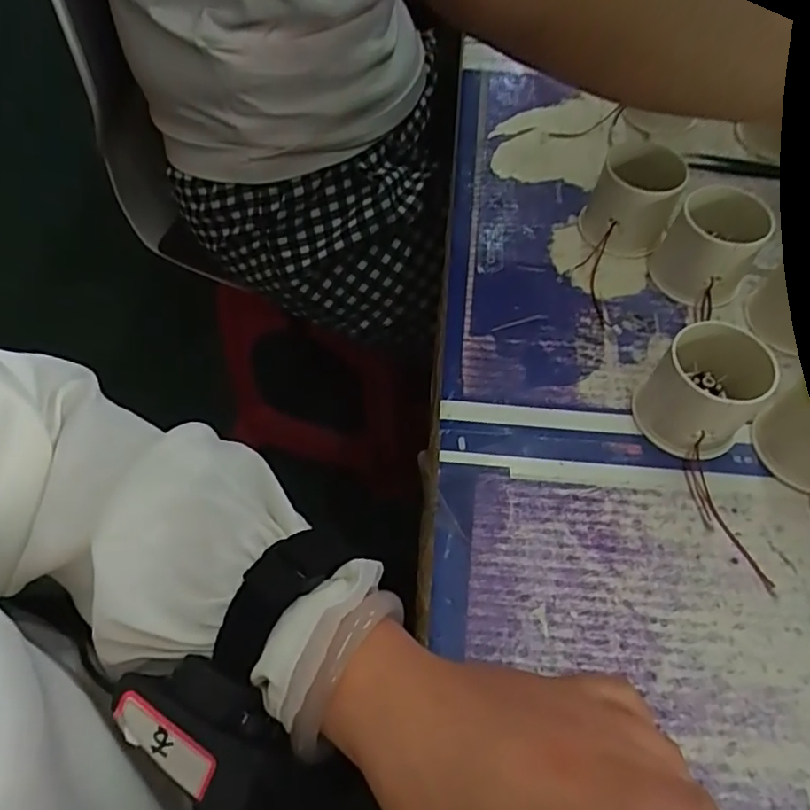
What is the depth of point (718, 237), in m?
0.34
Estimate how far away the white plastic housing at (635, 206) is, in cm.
39.1
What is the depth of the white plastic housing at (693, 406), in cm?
31.9
